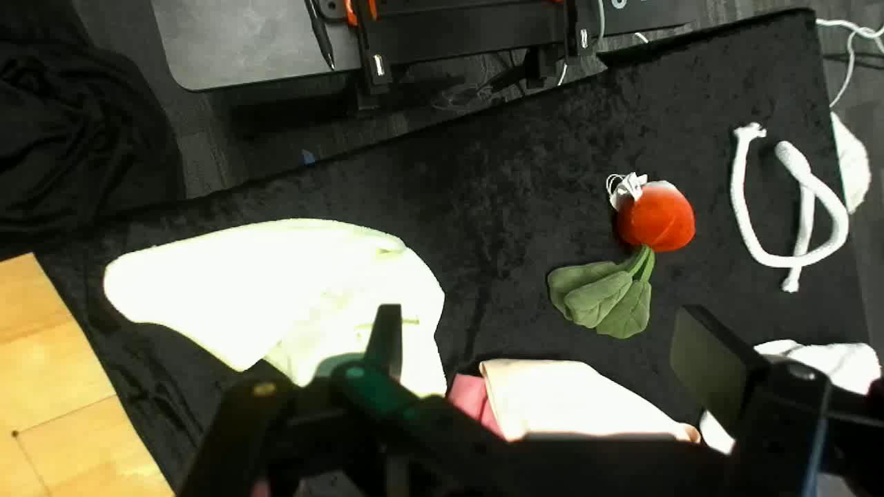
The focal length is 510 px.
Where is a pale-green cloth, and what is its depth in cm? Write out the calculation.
Location: (277, 290)
Opposite edges: (103, 285), (441, 313)
Size in pixels = sqrt((441 - 103)^2 + (313 - 285)^2) = 339 px
Actual size: about 30.1 cm
Depth = focal length * actual size / size in pixels = 510 * 30.1 / 339 = 45.3 cm
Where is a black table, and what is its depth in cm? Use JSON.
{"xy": [498, 166], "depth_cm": 54.5}
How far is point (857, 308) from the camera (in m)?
0.716
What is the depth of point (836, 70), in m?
1.794
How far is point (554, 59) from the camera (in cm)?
59.4
